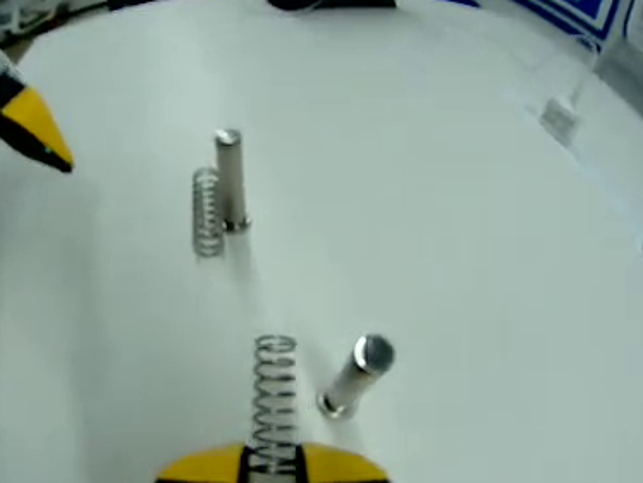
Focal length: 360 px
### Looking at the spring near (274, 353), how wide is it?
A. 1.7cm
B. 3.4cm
A

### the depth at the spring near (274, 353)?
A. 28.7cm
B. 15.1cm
B

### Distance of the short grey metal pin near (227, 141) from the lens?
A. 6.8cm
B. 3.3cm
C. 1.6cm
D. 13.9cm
D

